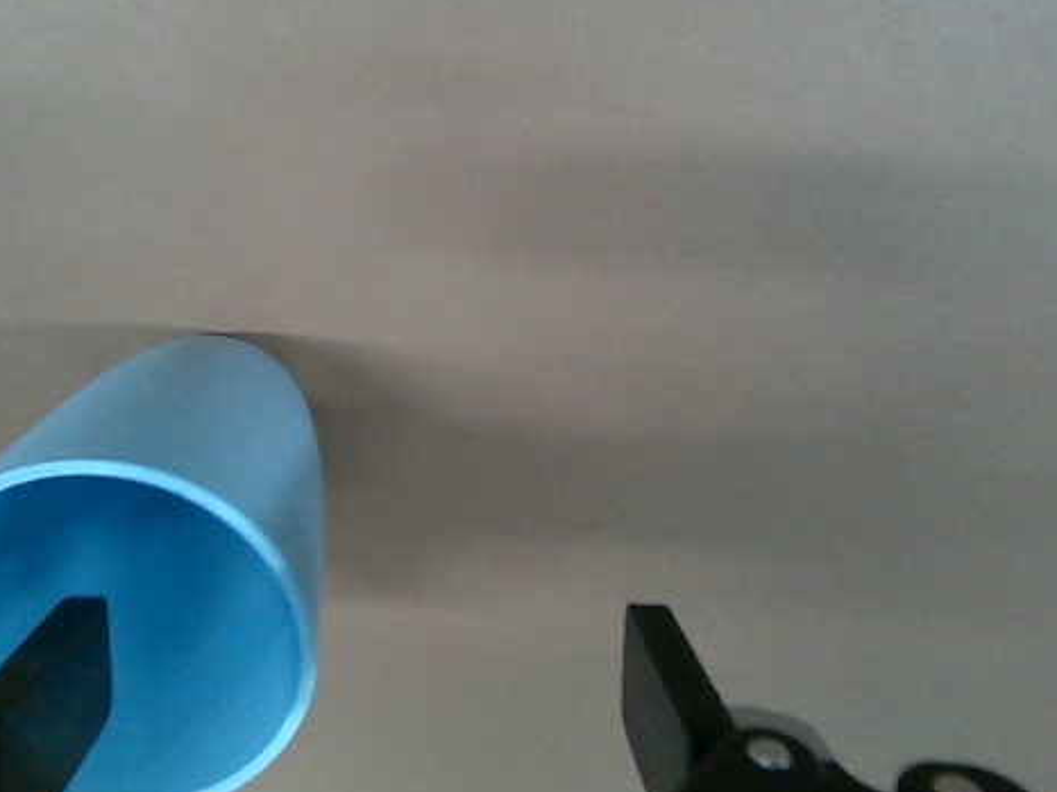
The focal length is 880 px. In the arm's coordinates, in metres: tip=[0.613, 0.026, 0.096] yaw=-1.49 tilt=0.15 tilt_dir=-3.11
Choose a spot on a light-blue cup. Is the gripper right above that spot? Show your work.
Light-blue cup: pixel (227, 570)
Spot straight below the gripper: (393, 419)
Gap right in the image ≈ -0.045 m
Gap up in the image ≈ -0.031 m
Image right, in the arm's axes = (cos(yaw), sin(yaw)) = (cos(-1.49), sin(-1.49)) = (0.081, -0.997)
Image up, in the arm's axes = (-sin(yaw), cos(yaw)) = (0.997, 0.081)
Move = gap right × image right + gap up × image up = -0.045 × (0.081, -0.997) + (-0.031) × (0.997, 0.081) = (-0.035, 0.042) m
New position = tip + move = (0.613, 0.026) + (-0.035, 0.042) = (0.578, 0.068) m
Distance to move = √((-0.035)² + 0.042²) = 0.055 m
Lined up (within 0.02 m)? 0.055 ≥ 0.02, so no
